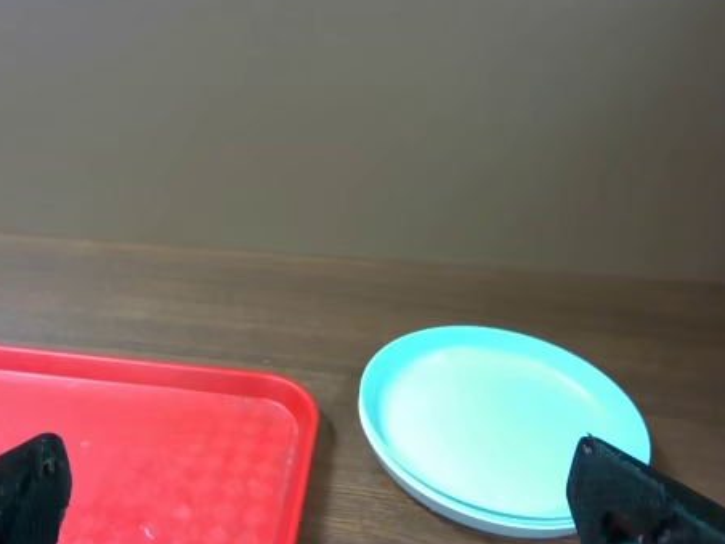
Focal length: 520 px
How far into the scene is pixel (642, 360), counting from the camera?

47.2 centimeters.

What depth would a depth sensor at the camera report for pixel (276, 137)?

58.3 centimeters.

What's the range from the camera to pixel (360, 124)?

57.2 centimeters.

Measure the straight-line distance from pixel (584, 5) to pixel (360, 124).

24.2 centimeters.

From where the camera sits, does pixel (584, 5) lie nearer than pixel (56, 162)?

Yes.

Depth estimate for pixel (469, 469), please.

33.6 centimeters.

